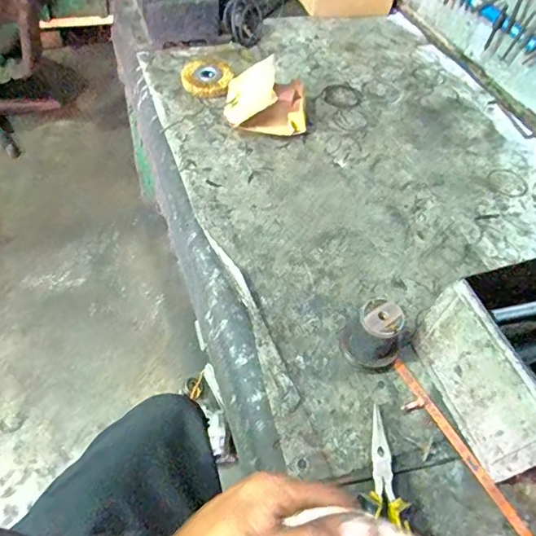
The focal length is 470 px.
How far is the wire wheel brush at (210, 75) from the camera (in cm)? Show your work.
Edges: (180, 76), (234, 76)
Physical size across the view: about 10.6 cm
Apparent size = 234 - 180 = 54 px
Distance from the camera = focal length * physical size / apparent size = 470 * 10.6 / 54 = 92.3 cm
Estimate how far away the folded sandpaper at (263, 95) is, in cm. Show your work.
Edges: (223, 110), (305, 110)
Physical size across the view: about 14.8 cm
Apparent size = 305 - 223 = 82 px
Distance from the camera = focal length * physical size / apparent size = 470 * 14.8 / 82 = 84.8 cm
